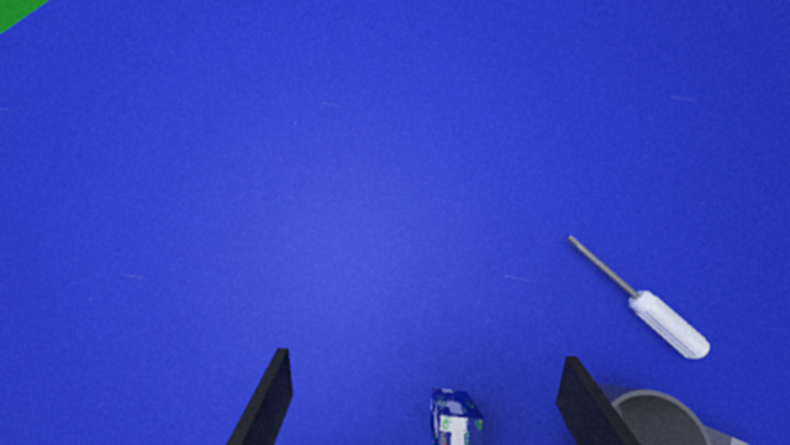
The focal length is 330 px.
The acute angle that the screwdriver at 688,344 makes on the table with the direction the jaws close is 44 deg.
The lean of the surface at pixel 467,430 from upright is 90 deg.
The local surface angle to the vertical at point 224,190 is 90 deg.
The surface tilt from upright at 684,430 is 9 deg.
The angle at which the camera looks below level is 76 deg.
